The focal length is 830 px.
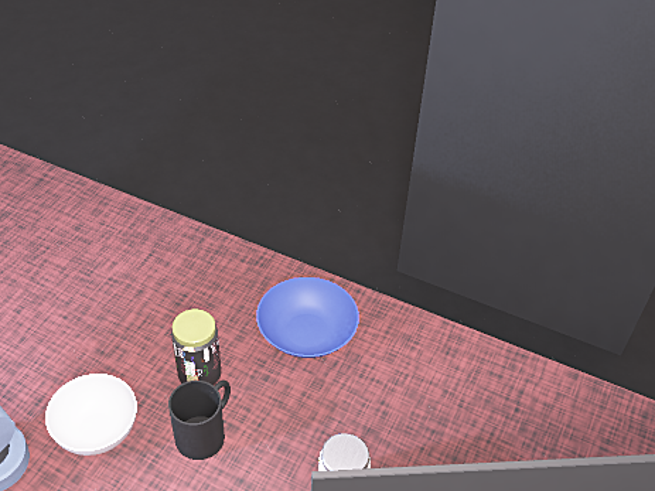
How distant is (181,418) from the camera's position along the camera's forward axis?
129.5 centimetres

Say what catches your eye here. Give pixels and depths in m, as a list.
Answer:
- jar (195, 347): 1.276 m
- mug (198, 409): 1.304 m
- bowl (91, 413): 1.311 m

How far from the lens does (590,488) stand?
0.833m

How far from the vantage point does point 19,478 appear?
1.225 metres

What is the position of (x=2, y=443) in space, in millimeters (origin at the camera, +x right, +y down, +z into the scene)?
(-469, 286, 1164)

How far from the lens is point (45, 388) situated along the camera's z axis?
1346 millimetres

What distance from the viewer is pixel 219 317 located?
146.6 cm

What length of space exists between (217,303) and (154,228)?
234 mm

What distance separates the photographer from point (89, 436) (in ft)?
4.208

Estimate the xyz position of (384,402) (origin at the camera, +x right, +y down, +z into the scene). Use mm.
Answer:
(90, 254, 1358)

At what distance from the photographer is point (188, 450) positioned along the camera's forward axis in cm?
125.1

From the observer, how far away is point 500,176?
2.328 metres
